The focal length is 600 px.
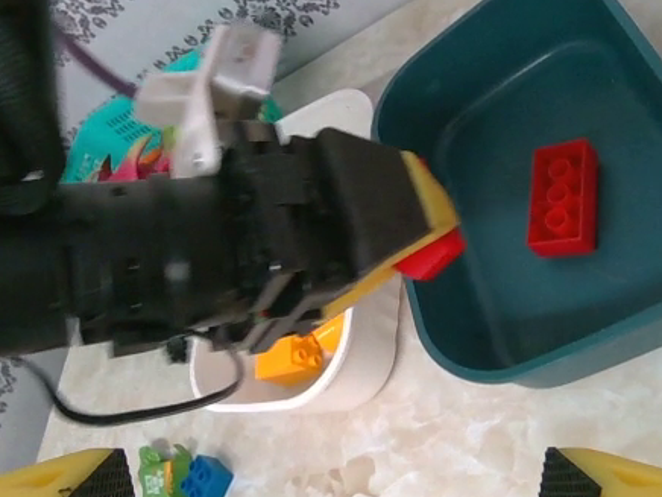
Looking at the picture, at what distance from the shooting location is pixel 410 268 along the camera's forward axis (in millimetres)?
254

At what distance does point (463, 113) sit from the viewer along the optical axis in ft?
1.454

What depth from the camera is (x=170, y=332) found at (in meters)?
0.206

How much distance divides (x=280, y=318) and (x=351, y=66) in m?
0.426

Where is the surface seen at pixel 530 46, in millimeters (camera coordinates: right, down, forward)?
(135, -137, 402)

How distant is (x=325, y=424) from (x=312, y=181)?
0.258m

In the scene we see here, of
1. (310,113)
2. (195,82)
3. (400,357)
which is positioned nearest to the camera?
(195,82)

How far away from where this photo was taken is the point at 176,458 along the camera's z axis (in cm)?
50.7

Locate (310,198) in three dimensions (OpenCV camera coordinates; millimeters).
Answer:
(-7, -17, 208)

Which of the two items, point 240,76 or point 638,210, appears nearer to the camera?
point 240,76

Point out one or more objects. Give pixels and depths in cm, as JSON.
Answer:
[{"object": "white tub", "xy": [365, 360], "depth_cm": 37.1}, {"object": "orange brick", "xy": [293, 356], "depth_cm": 43.2}]

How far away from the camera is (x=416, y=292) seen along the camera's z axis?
1.065ft

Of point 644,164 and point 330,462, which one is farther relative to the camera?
point 330,462

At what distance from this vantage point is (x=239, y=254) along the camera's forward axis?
20.1 cm

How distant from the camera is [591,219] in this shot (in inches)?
13.09

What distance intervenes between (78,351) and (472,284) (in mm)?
579

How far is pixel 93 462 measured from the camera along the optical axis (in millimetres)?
83

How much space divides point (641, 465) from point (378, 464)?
0.320m
